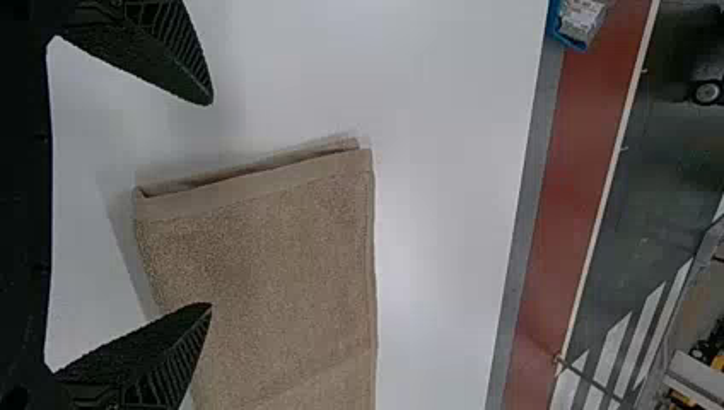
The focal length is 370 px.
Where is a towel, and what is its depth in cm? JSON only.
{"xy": [255, 234], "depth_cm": 27.7}
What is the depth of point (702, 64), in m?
2.944
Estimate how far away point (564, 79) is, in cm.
186.3
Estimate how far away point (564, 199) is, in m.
2.298
